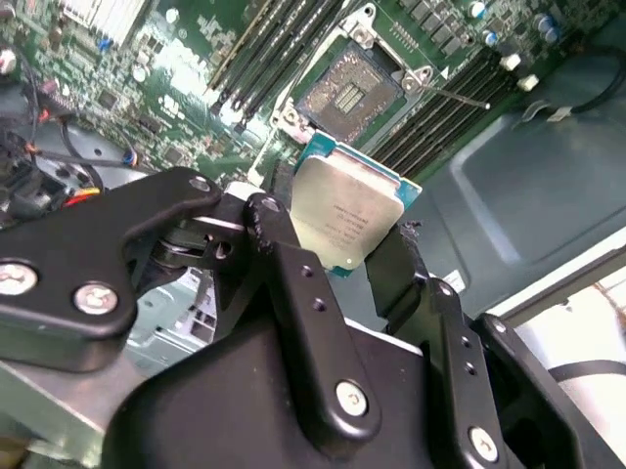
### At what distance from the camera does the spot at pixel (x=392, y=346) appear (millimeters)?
92mm

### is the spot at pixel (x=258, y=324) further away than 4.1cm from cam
yes

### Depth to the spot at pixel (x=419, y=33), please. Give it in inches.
9.8in

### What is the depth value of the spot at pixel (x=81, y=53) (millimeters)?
257mm

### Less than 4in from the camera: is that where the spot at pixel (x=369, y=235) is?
no

